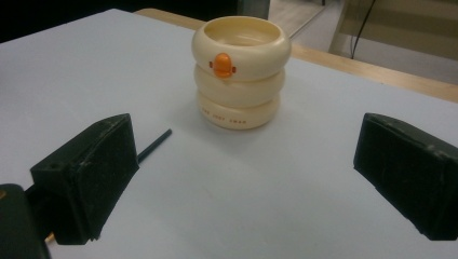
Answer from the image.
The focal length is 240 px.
[request] is the cream ribbed holder thinner than 0.2 meters across
[A] Yes
[B] No
[reply] A
[request] Say the depth of the cream ribbed holder.
[A] 0.054 meters
[B] 0.111 meters
[C] 0.474 meters
[D] 0.230 meters
[reply] D
